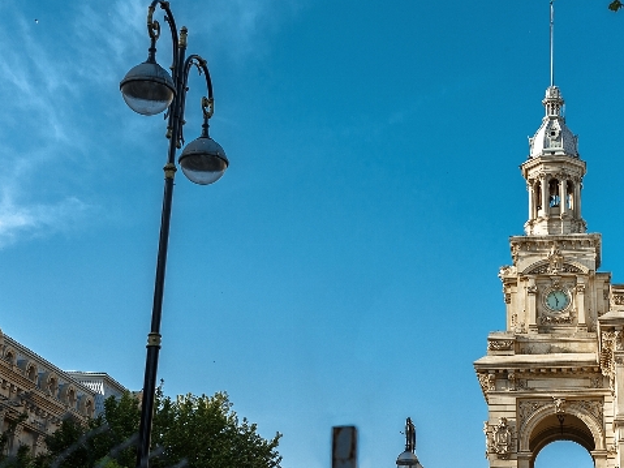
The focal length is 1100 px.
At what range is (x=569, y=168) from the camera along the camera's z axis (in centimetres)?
5926

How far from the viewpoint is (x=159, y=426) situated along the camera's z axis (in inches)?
1613

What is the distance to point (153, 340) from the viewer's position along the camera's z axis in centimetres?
1209

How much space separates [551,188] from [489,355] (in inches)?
465

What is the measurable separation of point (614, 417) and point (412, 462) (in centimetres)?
2062

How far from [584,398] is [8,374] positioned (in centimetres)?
2594

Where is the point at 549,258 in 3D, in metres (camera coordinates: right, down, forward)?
(12.04, 1.26, 54.87)

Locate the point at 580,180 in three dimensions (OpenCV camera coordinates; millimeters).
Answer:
(14829, -2963, 59568)

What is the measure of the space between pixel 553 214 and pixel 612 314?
12.9 metres

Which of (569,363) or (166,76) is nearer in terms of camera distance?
(166,76)

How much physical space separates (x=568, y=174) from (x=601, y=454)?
16107 mm

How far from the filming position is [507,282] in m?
56.4

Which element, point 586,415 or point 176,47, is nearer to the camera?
point 176,47

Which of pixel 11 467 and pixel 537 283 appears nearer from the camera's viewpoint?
pixel 11 467

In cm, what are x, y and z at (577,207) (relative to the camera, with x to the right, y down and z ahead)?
(1444, -142, 5859)

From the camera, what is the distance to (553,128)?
62.0m

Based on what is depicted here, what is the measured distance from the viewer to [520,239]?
183 feet

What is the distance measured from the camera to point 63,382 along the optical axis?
50.7 meters

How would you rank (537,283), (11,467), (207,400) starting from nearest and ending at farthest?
(11,467)
(207,400)
(537,283)

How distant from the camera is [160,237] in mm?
13080

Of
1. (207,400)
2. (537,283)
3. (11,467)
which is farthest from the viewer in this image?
(537,283)

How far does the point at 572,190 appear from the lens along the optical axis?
194 ft

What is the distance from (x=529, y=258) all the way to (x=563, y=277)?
6.61ft
